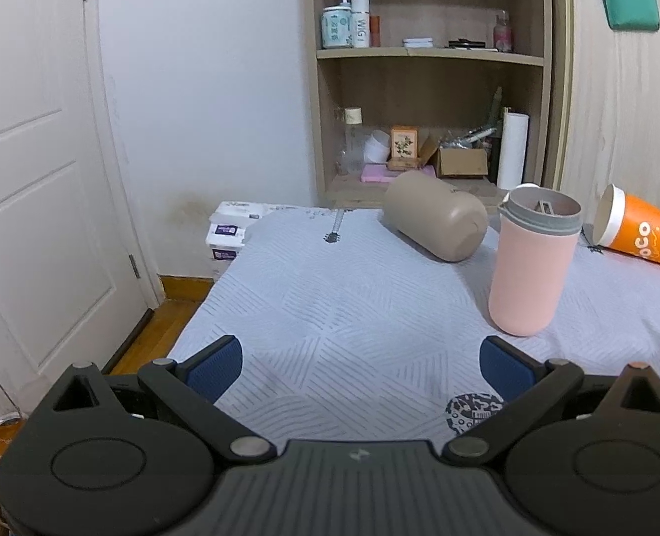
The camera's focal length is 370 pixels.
### What's the z-distance of the beige cup located at (435, 221) from the camera? Tell me briefly.
Looks like 35.9 centimeters.

### Work out how far the spot at pixel (584, 176) is from the camera's viewpoint. Answer in a sentence.
I'd say 60.4 centimeters.

### How far back from the lens is the orange paper cup located at (644, 233)? Tell me briefly.
Looks like 32.3 centimeters.

### Which is closer to where the photo was taken from, the spot at pixel (382, 68) or the white patterned cloth located at (352, 303)? Answer in a sentence.
The white patterned cloth located at (352, 303) sits closer.

